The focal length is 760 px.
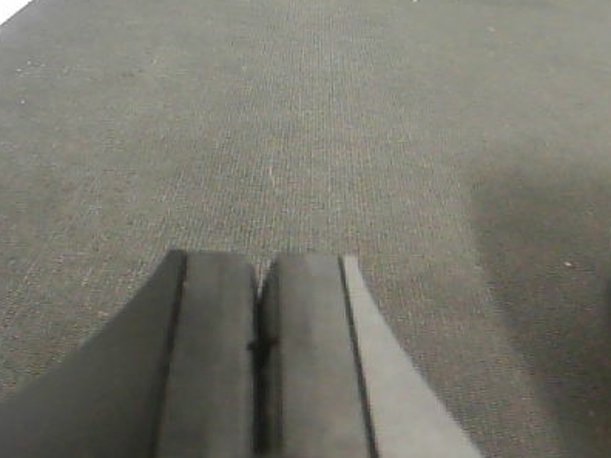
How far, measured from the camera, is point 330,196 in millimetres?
420

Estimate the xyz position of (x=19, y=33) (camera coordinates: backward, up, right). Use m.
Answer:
(-0.605, 0.162, -0.237)

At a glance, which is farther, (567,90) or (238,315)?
(567,90)

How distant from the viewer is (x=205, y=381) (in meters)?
0.082

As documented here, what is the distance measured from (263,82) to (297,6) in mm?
207

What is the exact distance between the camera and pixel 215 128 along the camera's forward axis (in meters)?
0.476

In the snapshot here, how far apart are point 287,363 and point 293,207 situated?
0.319m

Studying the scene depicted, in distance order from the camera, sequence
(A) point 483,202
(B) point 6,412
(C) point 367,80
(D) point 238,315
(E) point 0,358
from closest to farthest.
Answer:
(B) point 6,412 < (D) point 238,315 < (E) point 0,358 < (A) point 483,202 < (C) point 367,80

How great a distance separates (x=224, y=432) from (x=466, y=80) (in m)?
0.559

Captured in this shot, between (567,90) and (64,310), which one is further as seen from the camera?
(567,90)

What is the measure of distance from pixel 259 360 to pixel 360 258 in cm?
28.2

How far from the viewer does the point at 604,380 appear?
1.049ft

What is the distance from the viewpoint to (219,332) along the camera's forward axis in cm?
9.2

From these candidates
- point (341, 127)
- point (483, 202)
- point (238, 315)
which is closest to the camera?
point (238, 315)

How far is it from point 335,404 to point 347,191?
0.346 metres

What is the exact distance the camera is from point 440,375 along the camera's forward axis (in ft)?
1.022

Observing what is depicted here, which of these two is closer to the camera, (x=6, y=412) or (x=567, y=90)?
(x=6, y=412)

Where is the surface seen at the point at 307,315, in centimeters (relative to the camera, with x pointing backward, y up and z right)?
(-9.7, -1.1, 0.0)

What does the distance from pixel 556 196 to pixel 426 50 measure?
0.250 m

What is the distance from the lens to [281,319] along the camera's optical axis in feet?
0.311

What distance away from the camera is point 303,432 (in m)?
0.078

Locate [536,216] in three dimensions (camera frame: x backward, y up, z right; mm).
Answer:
(-429, 8, 124)

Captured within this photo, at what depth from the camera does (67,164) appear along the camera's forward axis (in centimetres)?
41.6
